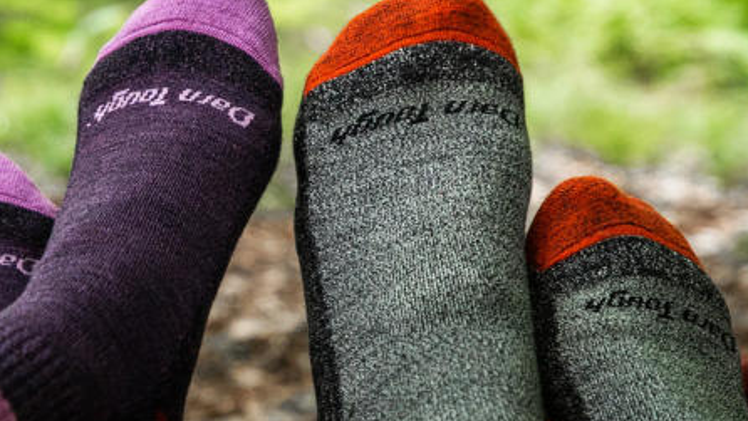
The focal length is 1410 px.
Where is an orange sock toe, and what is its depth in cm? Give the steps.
Location: (411, 31)
Edge pixels: (309, 71), (492, 12)
Apparent size = √((492 - 309)² + (71 - 12)²) = 192 px
True size ≈ 9.9 cm
Depth = focal length · true size / apparent size = 1410 · 9.9 / 192 = 72.7 cm
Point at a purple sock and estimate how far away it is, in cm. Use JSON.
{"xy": [136, 260], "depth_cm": 58.5}
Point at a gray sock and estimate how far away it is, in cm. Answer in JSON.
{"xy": [420, 287], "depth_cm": 60.7}
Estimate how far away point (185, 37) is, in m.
0.742
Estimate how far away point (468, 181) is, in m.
0.670
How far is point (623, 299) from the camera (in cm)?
61.6
